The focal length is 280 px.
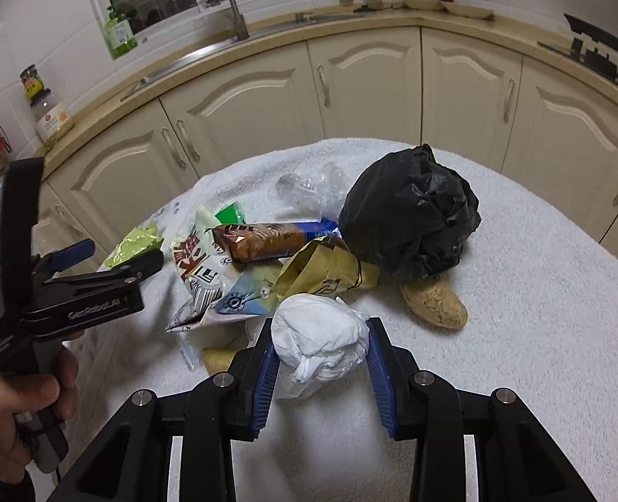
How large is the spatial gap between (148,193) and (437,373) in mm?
851

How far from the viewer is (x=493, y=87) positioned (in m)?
0.567

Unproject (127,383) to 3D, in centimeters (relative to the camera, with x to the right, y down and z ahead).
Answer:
(-14.2, 10.3, 16.6)

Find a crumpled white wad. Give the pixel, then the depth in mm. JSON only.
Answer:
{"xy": [320, 342], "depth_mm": 103}

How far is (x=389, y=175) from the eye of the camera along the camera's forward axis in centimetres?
13.0

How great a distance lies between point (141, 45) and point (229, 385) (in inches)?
52.40

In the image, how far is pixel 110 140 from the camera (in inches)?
22.39

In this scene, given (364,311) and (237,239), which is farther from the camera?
(364,311)

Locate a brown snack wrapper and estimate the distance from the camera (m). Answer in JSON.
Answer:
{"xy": [263, 240], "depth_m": 0.154}

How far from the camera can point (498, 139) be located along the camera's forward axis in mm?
660

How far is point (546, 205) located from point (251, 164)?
0.997 feet

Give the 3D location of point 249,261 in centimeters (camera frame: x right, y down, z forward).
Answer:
(-3.3, 0.6, 15.3)

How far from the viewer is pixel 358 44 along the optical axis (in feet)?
2.153

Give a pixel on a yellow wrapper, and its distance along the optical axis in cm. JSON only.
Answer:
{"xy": [327, 274], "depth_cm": 14.2}

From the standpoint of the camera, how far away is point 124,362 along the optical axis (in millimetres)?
178

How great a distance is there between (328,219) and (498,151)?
2.607 feet

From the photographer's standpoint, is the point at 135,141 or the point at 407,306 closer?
the point at 407,306

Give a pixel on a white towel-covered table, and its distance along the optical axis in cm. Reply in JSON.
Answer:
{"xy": [531, 319], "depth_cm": 13.6}

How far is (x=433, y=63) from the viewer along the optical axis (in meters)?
0.714

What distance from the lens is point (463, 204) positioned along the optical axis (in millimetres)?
125

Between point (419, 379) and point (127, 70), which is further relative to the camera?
point (127, 70)

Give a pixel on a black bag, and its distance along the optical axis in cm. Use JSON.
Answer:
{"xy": [411, 215], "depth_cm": 12.4}
